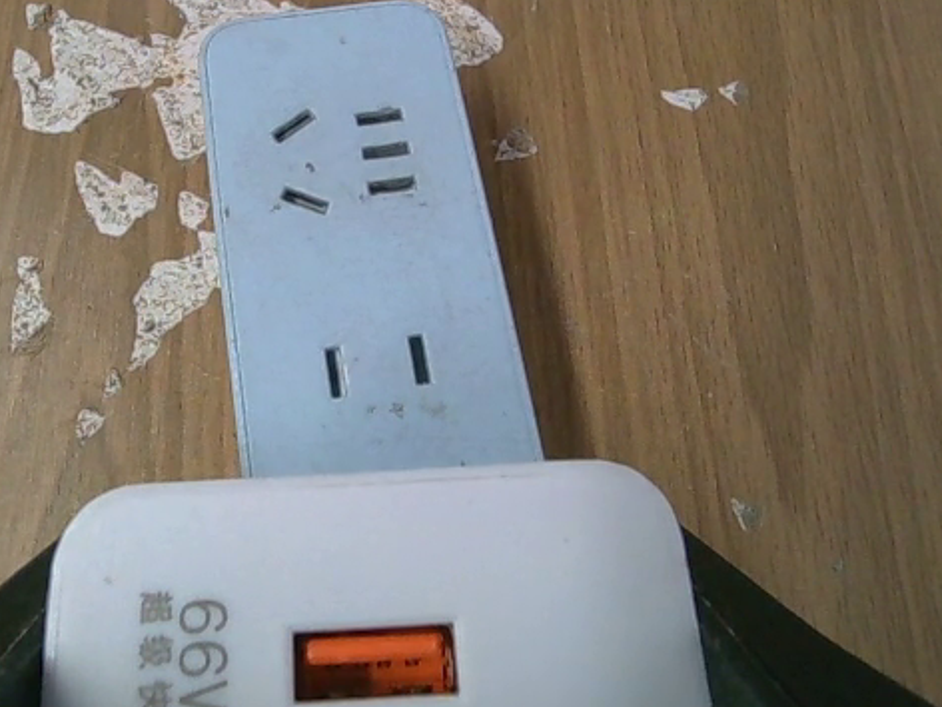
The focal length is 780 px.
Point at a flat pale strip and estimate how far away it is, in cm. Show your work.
Pixel: (362, 258)
Endpoints: (217, 258), (491, 227)
Size in pixels = sqrt((491 - 217)^2 + (258 - 227)^2) = 276 px
Physical size: about 4.3 cm
Distance from the camera = focal length * physical size / size in pixels = 780 * 4.3 / 276 = 12.2 cm
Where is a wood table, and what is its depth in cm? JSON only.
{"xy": [765, 246], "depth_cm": 15.5}
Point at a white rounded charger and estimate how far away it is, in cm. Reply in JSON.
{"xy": [378, 576], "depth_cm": 6.1}
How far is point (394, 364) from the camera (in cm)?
11.7
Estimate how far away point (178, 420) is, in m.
0.14
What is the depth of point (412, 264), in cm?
12.2
